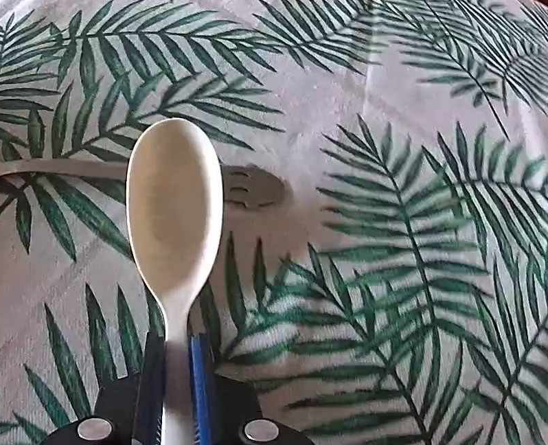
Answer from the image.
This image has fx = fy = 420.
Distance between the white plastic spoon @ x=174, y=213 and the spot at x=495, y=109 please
~20.1 centimetres
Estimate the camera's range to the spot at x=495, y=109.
~22.5 centimetres
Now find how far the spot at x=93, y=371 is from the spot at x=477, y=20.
~34.9 centimetres
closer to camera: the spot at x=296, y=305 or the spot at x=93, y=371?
the spot at x=93, y=371
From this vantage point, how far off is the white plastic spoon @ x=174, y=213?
~14.1 centimetres
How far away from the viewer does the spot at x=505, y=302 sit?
~16.0 centimetres
